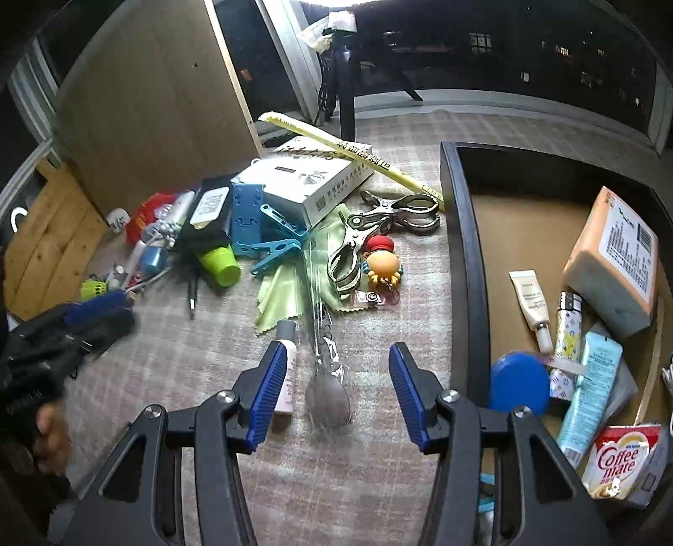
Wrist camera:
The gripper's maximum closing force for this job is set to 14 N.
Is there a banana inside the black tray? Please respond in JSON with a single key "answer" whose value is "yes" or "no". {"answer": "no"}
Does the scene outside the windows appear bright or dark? The scene outside the windows appears dark.
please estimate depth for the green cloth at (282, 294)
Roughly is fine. 9 inches.
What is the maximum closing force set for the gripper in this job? The maximum closing force is set to 14 N.
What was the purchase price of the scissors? The purchase price of the scissors cannot be determined from the photo.
